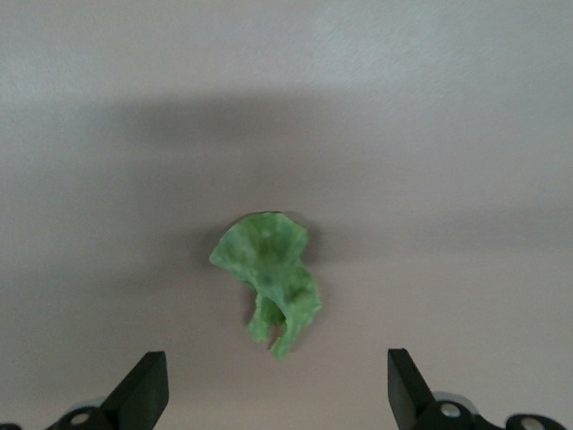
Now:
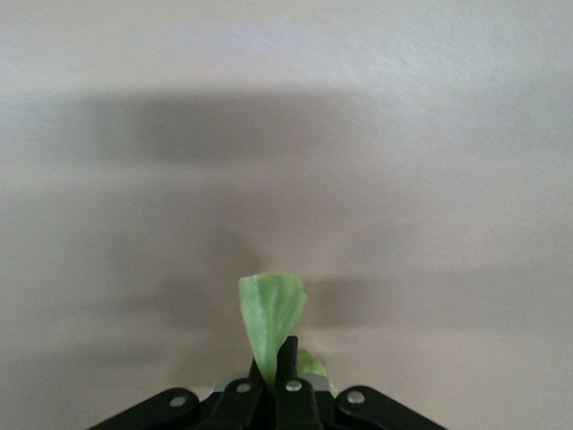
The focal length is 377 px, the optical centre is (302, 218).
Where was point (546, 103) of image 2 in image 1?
[408, 97]
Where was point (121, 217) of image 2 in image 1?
[142, 181]
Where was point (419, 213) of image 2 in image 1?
[335, 171]
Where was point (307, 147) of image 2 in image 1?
[259, 130]
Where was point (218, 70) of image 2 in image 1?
[200, 84]
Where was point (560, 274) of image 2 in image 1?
[432, 209]
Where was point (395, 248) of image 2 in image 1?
[321, 195]
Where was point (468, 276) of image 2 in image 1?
[371, 212]
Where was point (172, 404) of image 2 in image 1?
on the gripper
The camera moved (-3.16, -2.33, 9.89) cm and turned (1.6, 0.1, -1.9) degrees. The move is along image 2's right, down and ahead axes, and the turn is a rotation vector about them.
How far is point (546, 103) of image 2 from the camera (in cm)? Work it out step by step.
Match in image 1: (408, 97)
Lens distortion: small
Corrected for the turn = (408, 97) rotated by (-1.6, -0.1, 1.9) degrees = (410, 112)
Disparity in x = 410 − 546 = -136 px
Pixels from centre = 410 − 302 = 108 px
Depth = (focal length × move right − pixels from centre × move ahead) ÷ disparity = (377 × (-3.16) − 108 × 9.89) ÷ (-136) = (-1191.32 − 1068.12) ÷ (-136) = -2259.44 ÷ (-136) = 16.6 cm
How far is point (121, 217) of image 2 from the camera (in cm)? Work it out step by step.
Match in image 1: (142, 181)
Lens distortion: small
Corrected for the turn = (142, 181) rotated by (-1.6, -0.1, 1.9) degrees = (143, 186)
Disparity in y = 186 − 217 = -31 px
Pixels from centre = 186 − 218 = -32 px
Depth = (focal length × move down − pixels from centre × move ahead) ÷ disparity = (377 × (-2.33) − (-32) × 9.89) ÷ (-31) = (-878.41 − (-316.48)) ÷ (-31) = -561.93 ÷ (-31) = 18.1 cm
